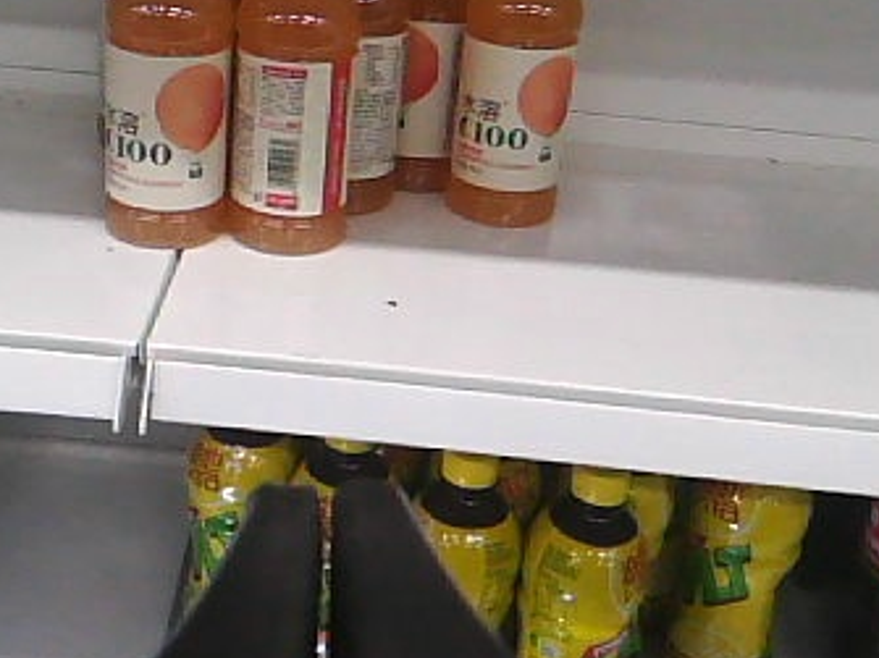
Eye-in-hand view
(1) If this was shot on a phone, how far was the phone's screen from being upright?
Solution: 29°.
